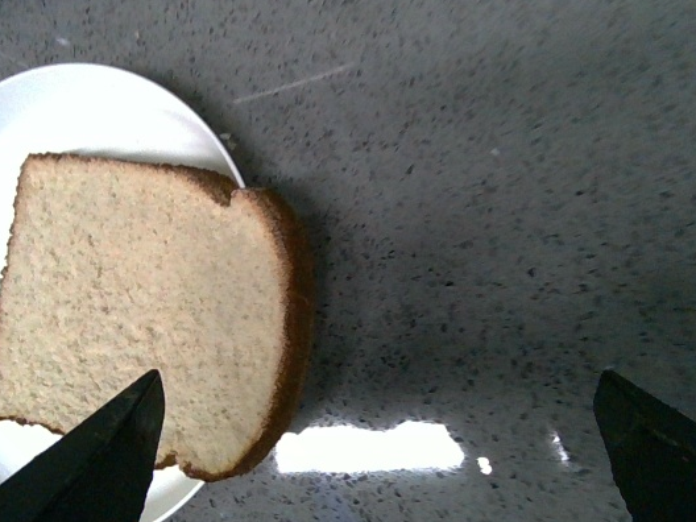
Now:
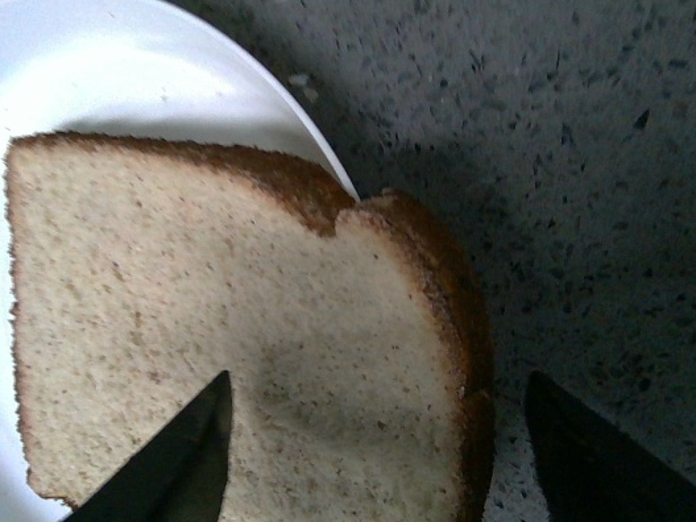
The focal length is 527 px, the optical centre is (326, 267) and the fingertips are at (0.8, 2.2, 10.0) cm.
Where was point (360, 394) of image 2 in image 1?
[235, 298]
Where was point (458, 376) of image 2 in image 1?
[286, 277]
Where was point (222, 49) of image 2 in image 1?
[179, 111]
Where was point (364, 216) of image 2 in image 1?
[244, 192]
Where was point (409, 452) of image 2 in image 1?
[259, 329]
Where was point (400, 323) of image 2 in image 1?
[259, 252]
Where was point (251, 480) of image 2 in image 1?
[162, 368]
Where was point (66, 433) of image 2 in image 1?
[27, 363]
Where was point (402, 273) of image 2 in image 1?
[261, 222]
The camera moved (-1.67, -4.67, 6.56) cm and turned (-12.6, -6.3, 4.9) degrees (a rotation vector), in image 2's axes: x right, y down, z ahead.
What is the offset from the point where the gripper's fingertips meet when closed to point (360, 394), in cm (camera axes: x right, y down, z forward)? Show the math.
In image 1: (235, 298)
Lens distortion: small
With the camera's turn undone = (235, 298) rotated by (12.6, 6.3, -4.9) degrees = (291, 187)
Disparity in y = 187 - 394 = -207 px
Pixels from centre = 187 - 267 = -80 px
Depth = (focal length * move down - pixels from centre * move ahead) / disparity = (527 * (-4.67) - (-80) * 6.56) / (-207) = (-2461.09 - (-524.8)) / (-207) = -1936.29 / (-207) = 9.4 cm
Right of the camera = (x - centre x) * depth / focal length = (360 - 326) * 9.4 / 527 = 0.6 cm
Down from the camera = (y - centre y) * depth / focal length = (394 - 267) * 9.4 / 527 = 2.3 cm
Offset = (right, down, depth) - fingertips = (0.6, 2.3, 9.4) - (0.8, 2.2, 10.0) = (-0.2, 0.1, -0.6) cm
Between the fingers? yes
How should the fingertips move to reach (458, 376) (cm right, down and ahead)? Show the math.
In image 1: (286, 277)
Lens distortion: small
With the camera's turn undone = (286, 277) rotated by (12.6, 6.3, -4.9) degrees = (340, 161)
Disparity in y = 161 - 376 = -215 px
Pixels from centre = 161 - 267 = -106 px
Depth = (focal length * move down - pixels from centre * move ahead) / disparity = (527 * (-4.67) - (-106) * 6.56) / (-215) = (-2461.09 - (-695.36)) / (-215) = -1765.73 / (-215) = 8.2 cm
Right of the camera = (x - centre x) * depth / focal length = (458 - 326) * 8.2 / 527 = 2.1 cm
Down from the camera = (y - centre y) * depth / focal length = (376 - 267) * 8.2 / 527 = 1.7 cm
Offset = (right, down, depth) - fingertips = (2.1, 1.7, 8.2) - (0.8, 2.2, 10.0) = (1.3, -0.5, -1.8) cm
Between the fingers? maybe
